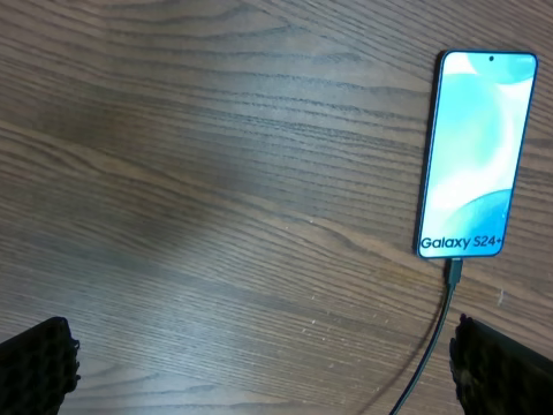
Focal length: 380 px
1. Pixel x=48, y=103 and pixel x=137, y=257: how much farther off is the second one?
Approx. 3.7 cm.
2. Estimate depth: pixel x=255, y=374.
Approx. 31.7 cm.
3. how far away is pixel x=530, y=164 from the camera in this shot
Approx. 31.4 cm.
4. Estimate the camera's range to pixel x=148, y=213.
Approx. 26.6 cm.
